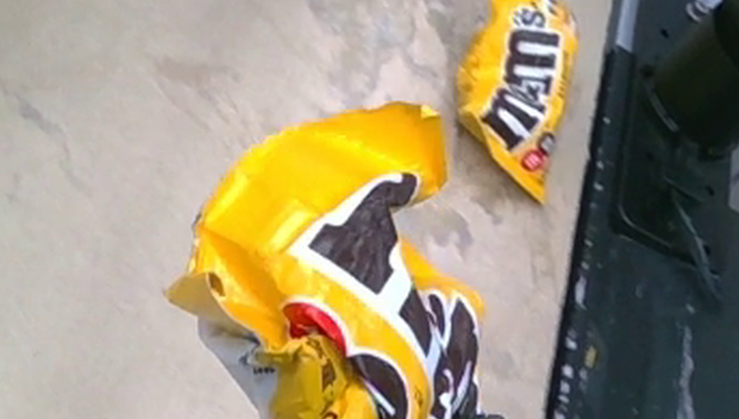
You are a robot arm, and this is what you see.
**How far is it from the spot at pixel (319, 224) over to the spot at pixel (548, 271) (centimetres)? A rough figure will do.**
Around 33 centimetres.

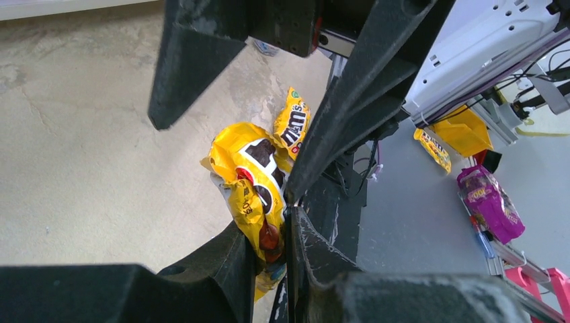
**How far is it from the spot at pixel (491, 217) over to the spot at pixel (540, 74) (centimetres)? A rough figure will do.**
Around 34 centimetres.

